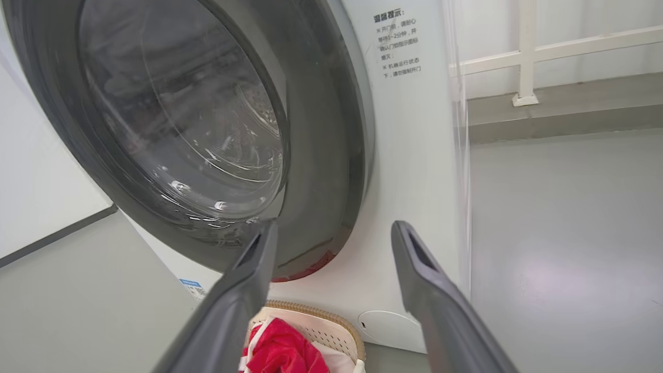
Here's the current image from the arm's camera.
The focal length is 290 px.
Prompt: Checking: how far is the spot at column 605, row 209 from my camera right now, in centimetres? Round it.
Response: approx. 60 centimetres

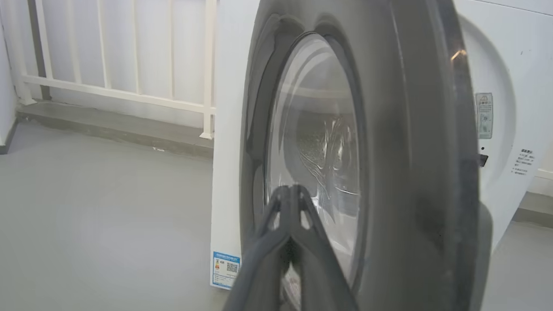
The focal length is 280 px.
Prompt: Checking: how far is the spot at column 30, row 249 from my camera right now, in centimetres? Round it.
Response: approx. 75 centimetres

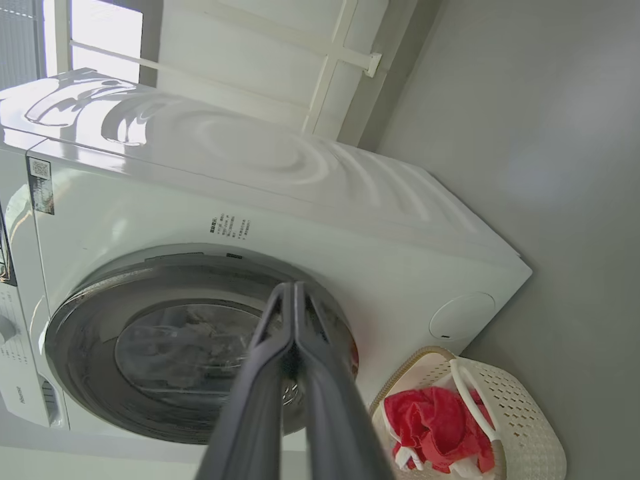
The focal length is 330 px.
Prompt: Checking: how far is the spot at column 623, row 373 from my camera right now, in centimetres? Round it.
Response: approx. 39 centimetres

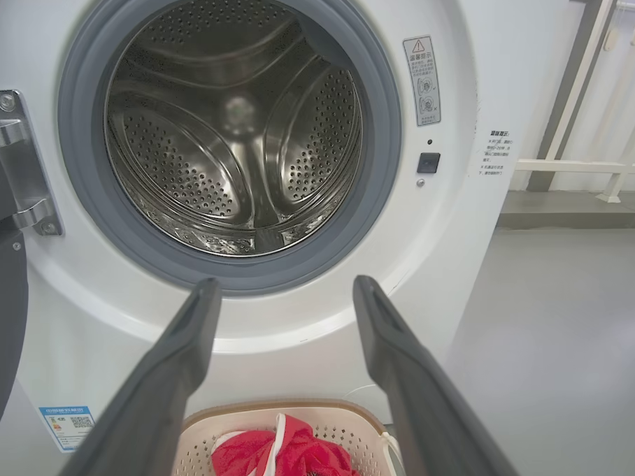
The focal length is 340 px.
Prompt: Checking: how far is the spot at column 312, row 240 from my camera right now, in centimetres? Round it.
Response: approx. 41 centimetres

